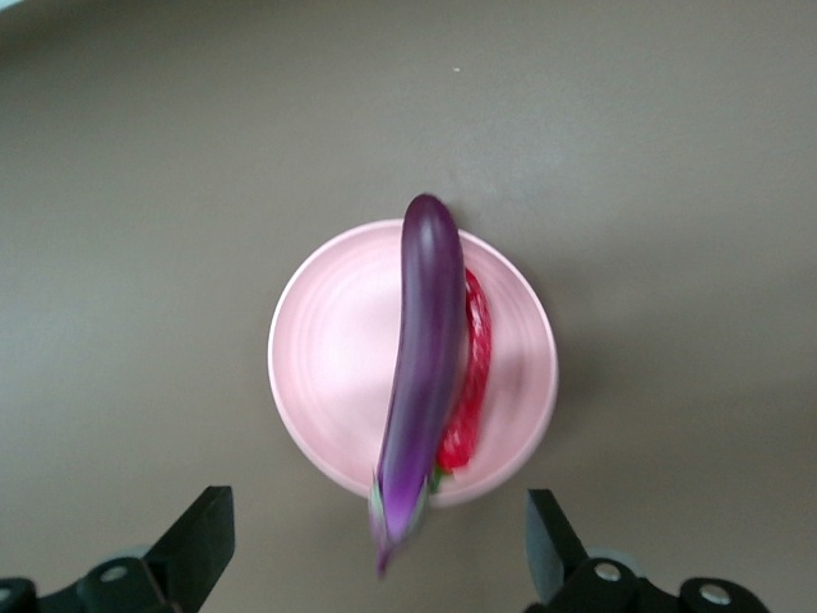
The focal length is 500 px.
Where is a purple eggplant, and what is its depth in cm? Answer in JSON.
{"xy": [432, 316], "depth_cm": 27.8}
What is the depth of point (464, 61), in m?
0.32
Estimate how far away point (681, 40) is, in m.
0.30
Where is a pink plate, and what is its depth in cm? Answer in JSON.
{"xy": [336, 319], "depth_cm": 35.4}
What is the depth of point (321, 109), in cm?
33.8
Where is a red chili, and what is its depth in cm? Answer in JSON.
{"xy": [461, 437], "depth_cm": 33.2}
